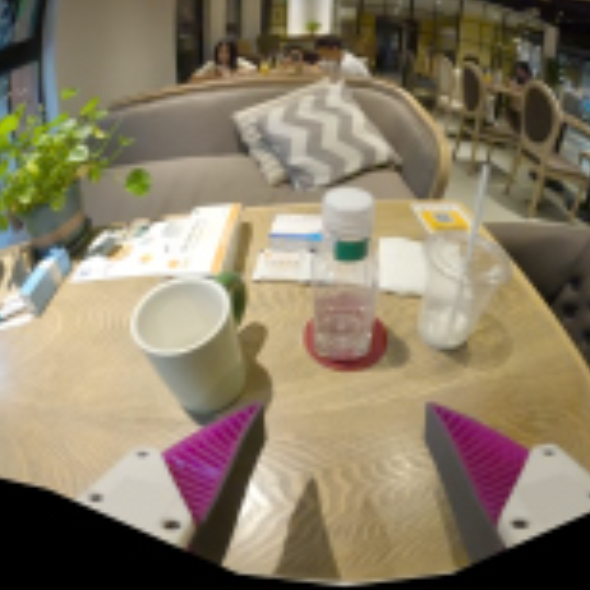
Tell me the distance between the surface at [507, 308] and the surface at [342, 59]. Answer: The real-world distance between the surface at [507, 308] and the surface at [342, 59] is approximately 2.60 m.
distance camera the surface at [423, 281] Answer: The depth of the surface at [423, 281] is 0.40 m.
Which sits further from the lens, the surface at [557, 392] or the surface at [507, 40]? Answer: Of the pair the surface at [507, 40] and the surface at [557, 392], the one farther out is the surface at [507, 40].
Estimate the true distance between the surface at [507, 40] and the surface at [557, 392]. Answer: A string stretched from the surface at [507, 40] to the surface at [557, 392] would measure 6.92 m.
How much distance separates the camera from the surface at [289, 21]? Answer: The camera sees the surface at [289, 21] at a depth of 3.59 m.
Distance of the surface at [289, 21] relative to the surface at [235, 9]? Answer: Going straight from the surface at [235, 9] to the surface at [289, 21] covers 1.26 m.
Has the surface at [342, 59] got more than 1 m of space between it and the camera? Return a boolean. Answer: true
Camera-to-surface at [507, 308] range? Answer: Measured from the camera, the surface at [507, 308] is 0.37 m away.
